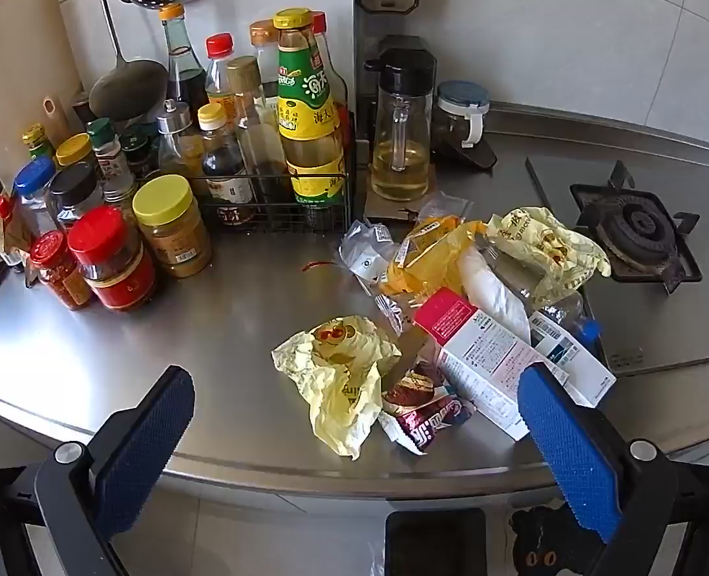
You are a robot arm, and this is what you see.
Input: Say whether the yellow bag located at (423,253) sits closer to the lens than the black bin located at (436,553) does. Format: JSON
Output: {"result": true}
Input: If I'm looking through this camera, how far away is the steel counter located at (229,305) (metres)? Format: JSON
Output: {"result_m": 0.437}
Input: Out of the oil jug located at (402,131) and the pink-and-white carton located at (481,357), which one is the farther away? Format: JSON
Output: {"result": "oil jug"}
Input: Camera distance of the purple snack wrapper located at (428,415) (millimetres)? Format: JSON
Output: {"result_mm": 309}
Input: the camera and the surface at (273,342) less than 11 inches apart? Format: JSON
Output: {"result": false}
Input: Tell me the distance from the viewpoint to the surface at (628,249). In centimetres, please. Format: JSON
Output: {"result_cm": 45.6}
